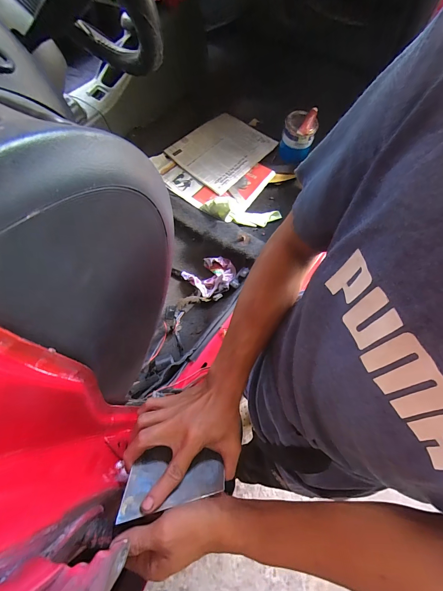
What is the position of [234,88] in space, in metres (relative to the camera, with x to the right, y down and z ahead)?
(0.052, -0.833, 1.121)

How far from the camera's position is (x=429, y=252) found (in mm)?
170

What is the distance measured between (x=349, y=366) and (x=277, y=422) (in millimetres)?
179

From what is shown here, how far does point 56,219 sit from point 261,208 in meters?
0.852

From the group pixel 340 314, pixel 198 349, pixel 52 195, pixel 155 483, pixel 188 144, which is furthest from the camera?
pixel 188 144

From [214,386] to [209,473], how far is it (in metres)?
0.090

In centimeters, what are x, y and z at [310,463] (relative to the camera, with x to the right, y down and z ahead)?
(11.5, 21.7, 36.0)

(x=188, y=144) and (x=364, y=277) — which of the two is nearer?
(x=364, y=277)

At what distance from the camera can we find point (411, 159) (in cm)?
17.9

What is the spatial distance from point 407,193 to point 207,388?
0.900 ft

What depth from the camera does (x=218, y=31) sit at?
1.089m

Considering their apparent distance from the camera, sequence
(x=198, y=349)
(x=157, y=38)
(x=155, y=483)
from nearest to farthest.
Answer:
1. (x=155, y=483)
2. (x=157, y=38)
3. (x=198, y=349)

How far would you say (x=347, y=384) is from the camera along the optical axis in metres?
0.249

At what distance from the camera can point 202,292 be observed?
800 mm

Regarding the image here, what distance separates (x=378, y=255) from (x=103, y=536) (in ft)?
1.121

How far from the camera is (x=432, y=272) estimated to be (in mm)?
170

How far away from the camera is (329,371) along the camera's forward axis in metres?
0.268

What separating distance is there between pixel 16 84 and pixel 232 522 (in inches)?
15.87

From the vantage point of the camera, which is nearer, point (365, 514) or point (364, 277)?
point (364, 277)

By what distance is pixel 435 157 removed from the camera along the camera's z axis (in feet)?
0.538

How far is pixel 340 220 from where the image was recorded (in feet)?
0.869

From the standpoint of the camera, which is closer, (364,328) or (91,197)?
(91,197)

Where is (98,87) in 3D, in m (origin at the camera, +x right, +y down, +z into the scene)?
(-0.378, -0.640, 0.857)
